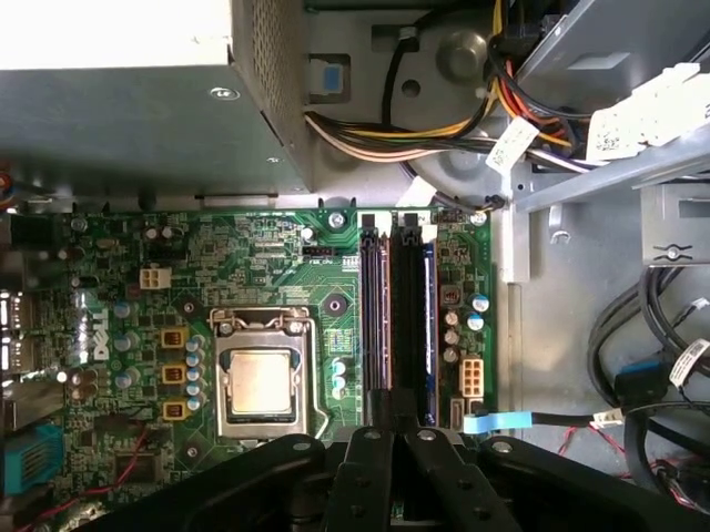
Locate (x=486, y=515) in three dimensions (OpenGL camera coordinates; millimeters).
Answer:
(24, -45, -79)

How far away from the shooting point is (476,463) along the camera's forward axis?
4.18 inches

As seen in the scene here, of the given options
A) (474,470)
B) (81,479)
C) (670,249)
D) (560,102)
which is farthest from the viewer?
(81,479)

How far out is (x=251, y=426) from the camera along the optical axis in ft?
0.723

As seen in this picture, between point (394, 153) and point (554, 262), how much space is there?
10.7cm

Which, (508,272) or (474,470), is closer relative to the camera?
(474,470)

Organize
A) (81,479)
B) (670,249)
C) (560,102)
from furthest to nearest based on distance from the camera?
(81,479), (560,102), (670,249)

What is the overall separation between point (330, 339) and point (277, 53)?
0.138 m

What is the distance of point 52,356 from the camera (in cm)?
22.5

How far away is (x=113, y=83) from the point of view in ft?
0.292

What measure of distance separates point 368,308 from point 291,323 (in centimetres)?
4.0

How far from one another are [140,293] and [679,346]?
10.42 inches

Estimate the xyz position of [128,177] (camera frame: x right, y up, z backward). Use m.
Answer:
(-0.095, 0.039, -0.182)

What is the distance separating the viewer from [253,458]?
101 millimetres

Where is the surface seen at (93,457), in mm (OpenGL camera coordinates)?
(-136, -97, -225)

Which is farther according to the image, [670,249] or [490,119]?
[490,119]

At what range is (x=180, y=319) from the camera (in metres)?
0.224

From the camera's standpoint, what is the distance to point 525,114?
19.3 cm

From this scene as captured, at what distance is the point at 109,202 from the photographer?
23.2 cm

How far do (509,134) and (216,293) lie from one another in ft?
0.526

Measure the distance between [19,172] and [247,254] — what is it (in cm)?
9.8

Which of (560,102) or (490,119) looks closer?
(560,102)

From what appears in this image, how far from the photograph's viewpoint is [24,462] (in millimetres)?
201
